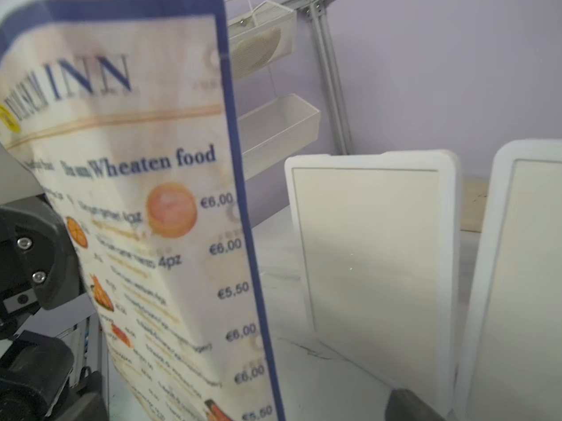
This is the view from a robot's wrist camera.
Gripper needs clearance from the white board @ (x=374, y=207). Right or left? Left
Pretend the robot grabs the white board @ (x=374, y=207) and brings it to the menu @ (x=101, y=89). Does the gripper carry it left or right in the frame? Left
camera-relative depth of the white board @ (x=374, y=207) versus the menu @ (x=101, y=89): closer or farther? Farther
